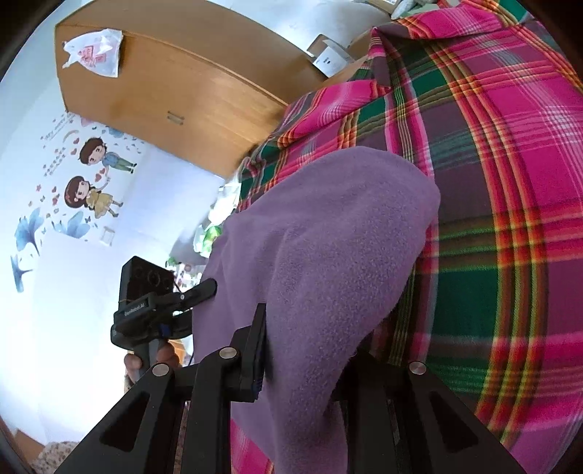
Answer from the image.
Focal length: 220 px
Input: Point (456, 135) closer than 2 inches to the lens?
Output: No.
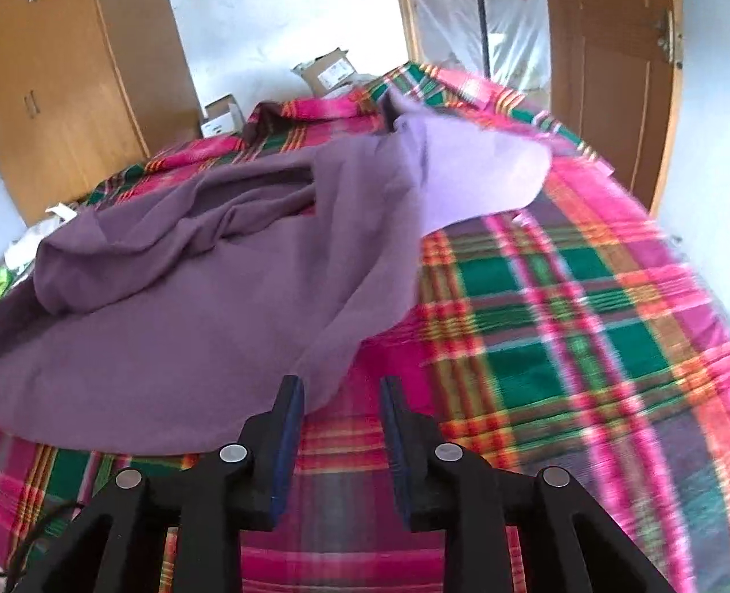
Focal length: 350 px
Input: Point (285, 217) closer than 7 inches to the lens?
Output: No.
